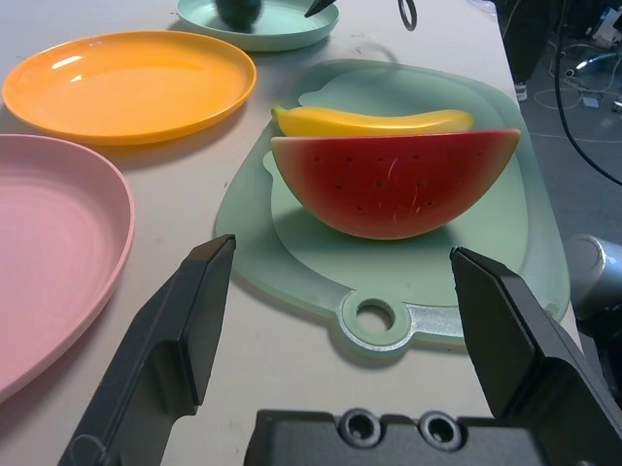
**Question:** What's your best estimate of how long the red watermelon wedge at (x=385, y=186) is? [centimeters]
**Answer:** 11

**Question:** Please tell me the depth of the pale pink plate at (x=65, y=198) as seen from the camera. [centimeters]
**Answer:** 22

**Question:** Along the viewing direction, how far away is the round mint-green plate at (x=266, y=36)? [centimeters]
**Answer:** 39

